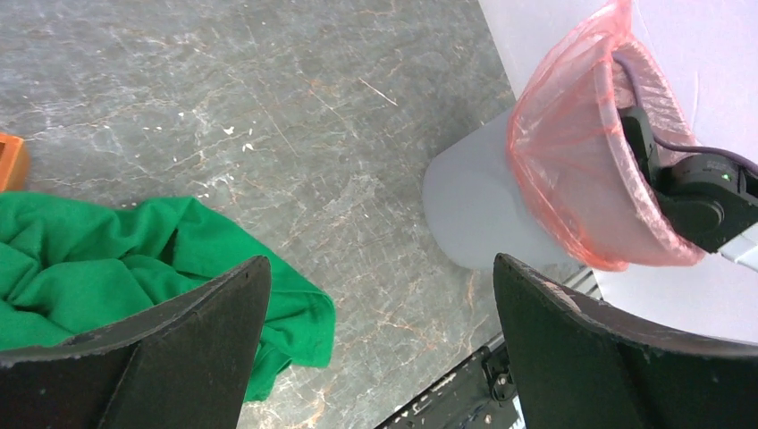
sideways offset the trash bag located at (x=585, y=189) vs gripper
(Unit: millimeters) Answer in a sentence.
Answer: Relative to the jaws, the side-to-side position of the trash bag is 177 mm to the right.
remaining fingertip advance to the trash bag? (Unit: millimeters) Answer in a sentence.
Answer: The forward offset of the trash bag from the gripper's fingertips along the gripper's pointing direction is 148 mm.
